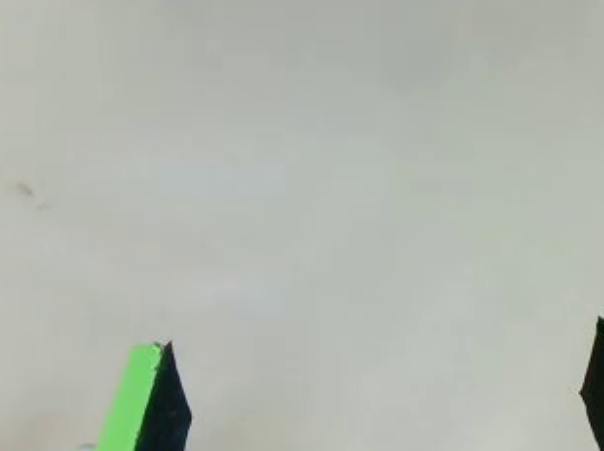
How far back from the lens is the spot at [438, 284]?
40.9 centimetres
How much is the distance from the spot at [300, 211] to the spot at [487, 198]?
12.2 centimetres
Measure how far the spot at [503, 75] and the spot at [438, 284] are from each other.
15.1 centimetres
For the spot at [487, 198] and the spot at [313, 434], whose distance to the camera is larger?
the spot at [487, 198]
